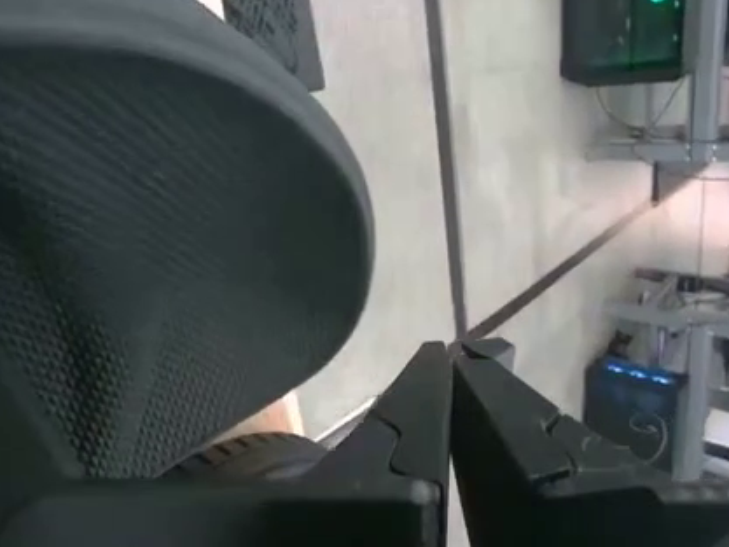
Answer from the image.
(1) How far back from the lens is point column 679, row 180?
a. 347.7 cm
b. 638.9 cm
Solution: a
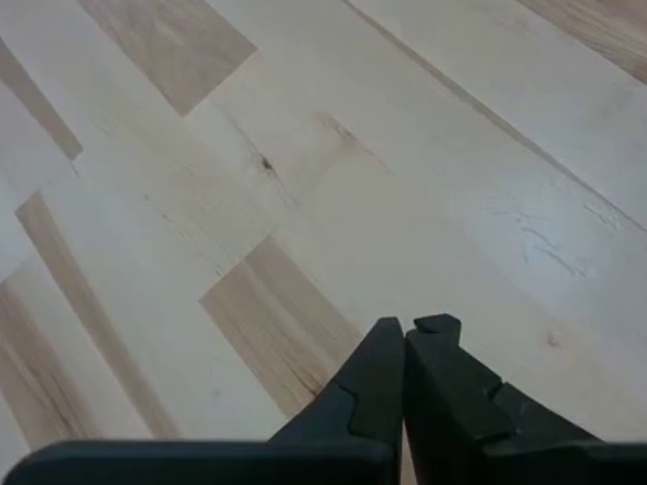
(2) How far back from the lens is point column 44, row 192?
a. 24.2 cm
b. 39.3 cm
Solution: a
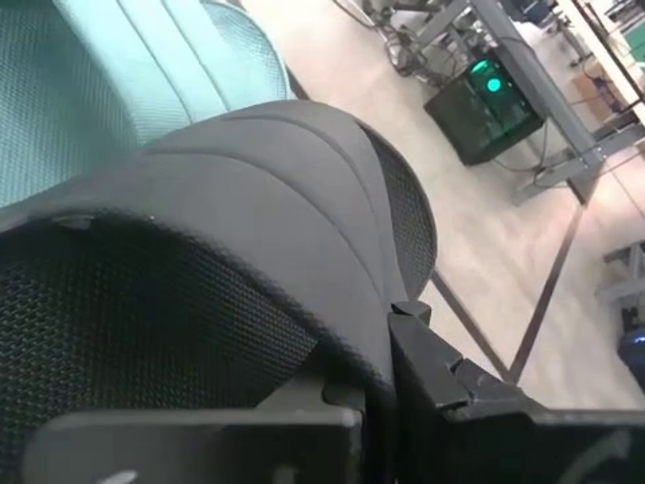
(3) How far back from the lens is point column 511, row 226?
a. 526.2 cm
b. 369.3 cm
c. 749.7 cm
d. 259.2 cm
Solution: d
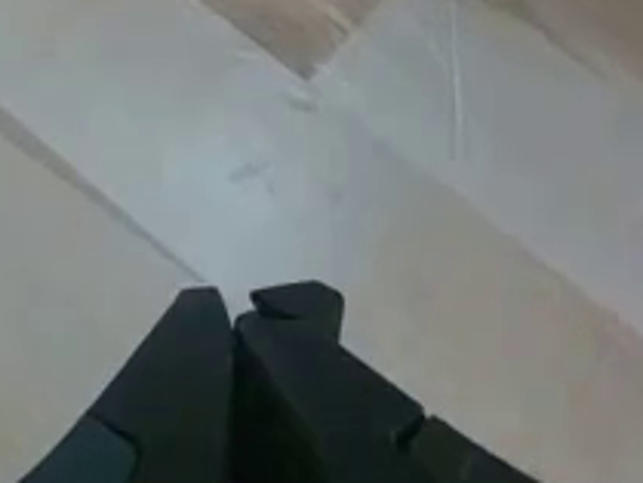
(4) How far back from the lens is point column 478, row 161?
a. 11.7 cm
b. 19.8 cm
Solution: b
